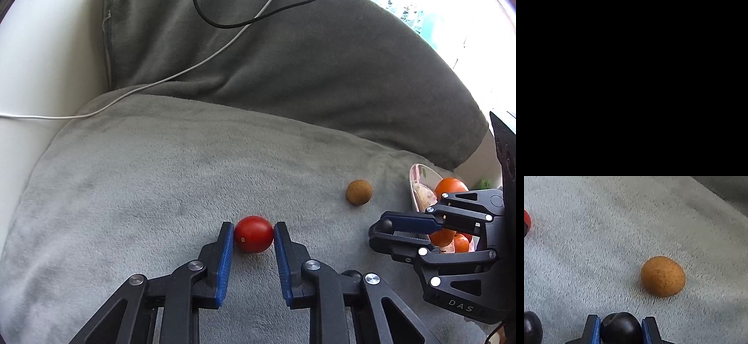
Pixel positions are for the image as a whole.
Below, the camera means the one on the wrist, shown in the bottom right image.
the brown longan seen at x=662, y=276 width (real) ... 2.9 centimeters.
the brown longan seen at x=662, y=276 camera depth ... 13.4 centimeters.
